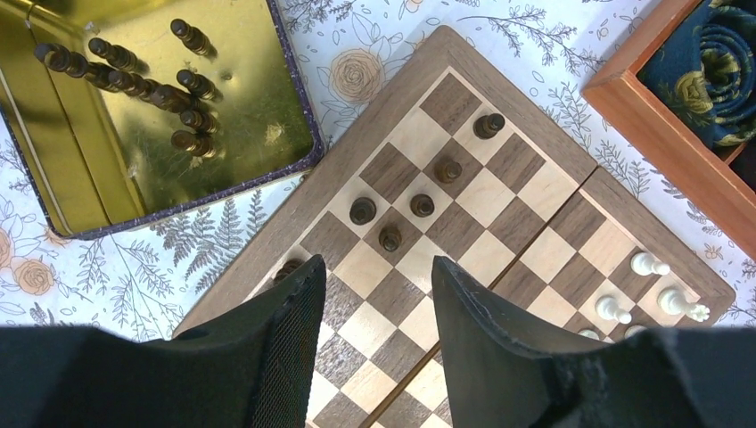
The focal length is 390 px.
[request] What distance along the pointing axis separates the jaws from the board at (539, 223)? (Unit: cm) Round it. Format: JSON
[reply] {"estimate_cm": 9}
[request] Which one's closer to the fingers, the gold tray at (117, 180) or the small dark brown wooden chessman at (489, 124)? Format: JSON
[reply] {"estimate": "small dark brown wooden chessman"}
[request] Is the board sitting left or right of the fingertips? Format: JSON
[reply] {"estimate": "right"}
